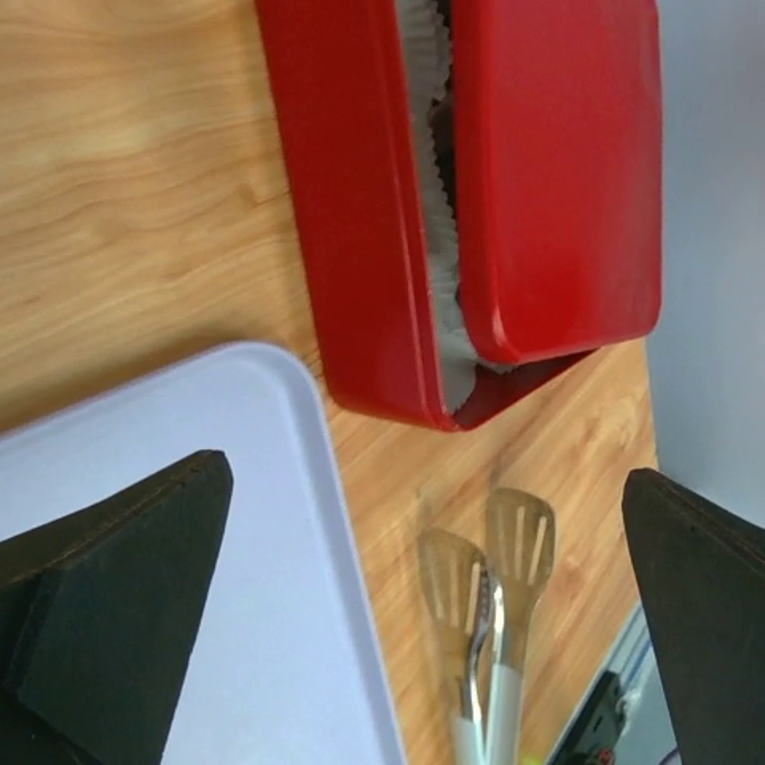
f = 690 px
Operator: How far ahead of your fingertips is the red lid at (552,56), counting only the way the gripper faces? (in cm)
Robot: 17 cm
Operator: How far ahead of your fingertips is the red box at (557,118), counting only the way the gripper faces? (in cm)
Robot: 16 cm
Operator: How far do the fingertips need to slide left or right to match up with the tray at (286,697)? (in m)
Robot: 0.06 m left
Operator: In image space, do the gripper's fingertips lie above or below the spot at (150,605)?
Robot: above
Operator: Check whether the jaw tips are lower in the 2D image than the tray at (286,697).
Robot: no
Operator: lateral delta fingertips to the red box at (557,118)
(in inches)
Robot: 2 in right
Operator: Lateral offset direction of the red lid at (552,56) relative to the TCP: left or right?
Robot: right
